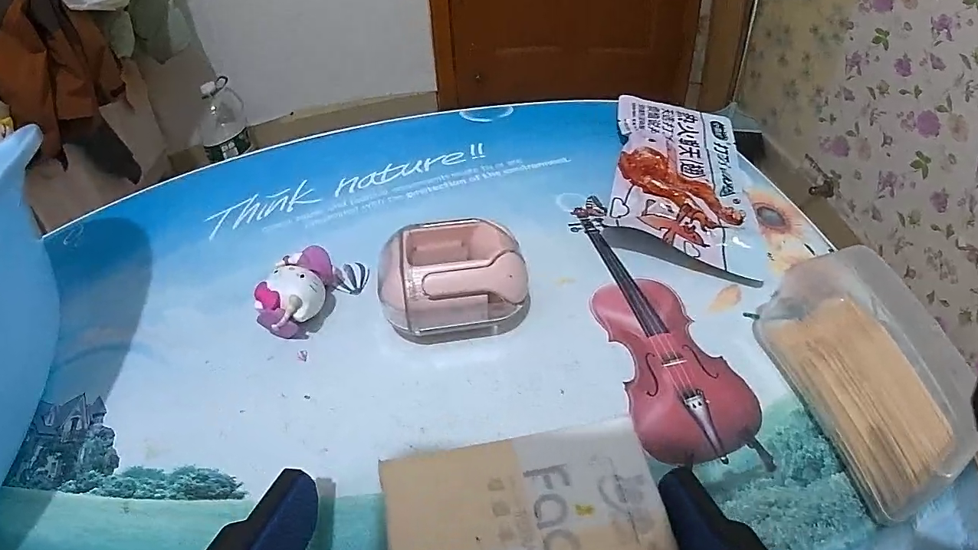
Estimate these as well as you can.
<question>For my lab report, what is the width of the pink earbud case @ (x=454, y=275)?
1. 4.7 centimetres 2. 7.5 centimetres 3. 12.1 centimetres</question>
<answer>1. 4.7 centimetres</answer>
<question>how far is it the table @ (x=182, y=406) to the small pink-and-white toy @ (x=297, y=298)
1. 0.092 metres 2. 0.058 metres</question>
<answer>2. 0.058 metres</answer>
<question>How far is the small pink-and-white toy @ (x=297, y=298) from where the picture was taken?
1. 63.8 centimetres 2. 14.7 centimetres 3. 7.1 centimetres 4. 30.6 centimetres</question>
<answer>2. 14.7 centimetres</answer>
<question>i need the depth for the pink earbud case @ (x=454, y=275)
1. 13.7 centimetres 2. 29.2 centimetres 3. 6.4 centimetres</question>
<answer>1. 13.7 centimetres</answer>
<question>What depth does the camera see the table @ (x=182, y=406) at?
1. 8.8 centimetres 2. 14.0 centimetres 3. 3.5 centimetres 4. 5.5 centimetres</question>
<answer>2. 14.0 centimetres</answer>
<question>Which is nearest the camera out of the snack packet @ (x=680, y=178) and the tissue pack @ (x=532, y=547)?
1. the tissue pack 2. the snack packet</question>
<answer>1. the tissue pack</answer>
